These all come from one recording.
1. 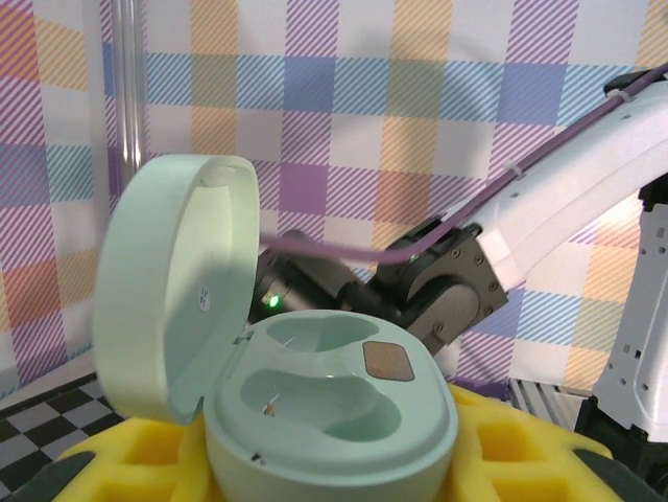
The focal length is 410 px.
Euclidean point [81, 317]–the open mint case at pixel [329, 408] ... 793 mm.
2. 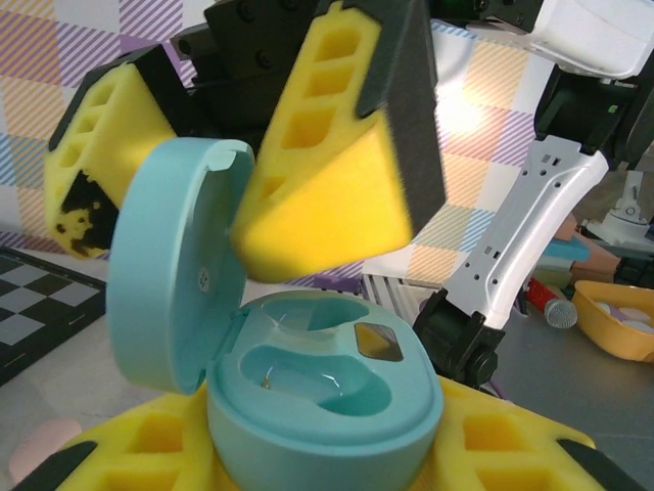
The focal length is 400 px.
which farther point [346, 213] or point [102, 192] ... Point [102, 192].
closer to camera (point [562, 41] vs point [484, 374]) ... Point [562, 41].
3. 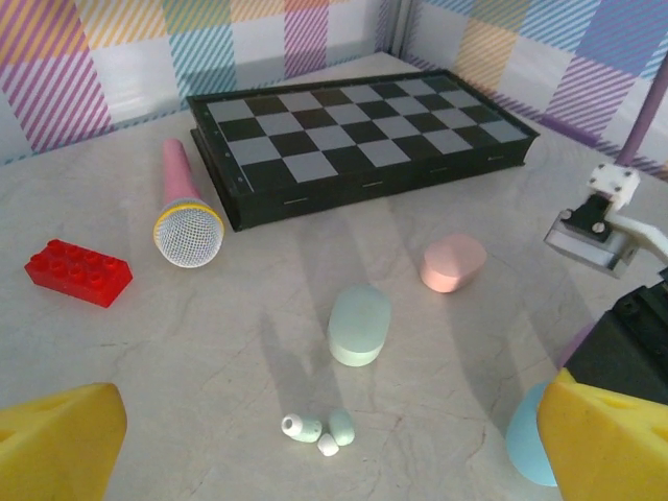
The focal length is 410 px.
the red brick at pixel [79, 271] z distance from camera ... 291 mm.
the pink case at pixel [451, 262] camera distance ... 330 mm.
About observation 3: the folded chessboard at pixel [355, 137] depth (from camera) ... 420 mm.
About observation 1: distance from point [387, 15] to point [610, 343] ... 646 mm.
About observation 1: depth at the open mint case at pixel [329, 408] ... 69 mm.
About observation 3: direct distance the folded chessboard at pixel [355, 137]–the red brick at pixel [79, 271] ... 277 mm.
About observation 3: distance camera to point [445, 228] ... 398 mm.
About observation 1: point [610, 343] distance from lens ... 672 mm.
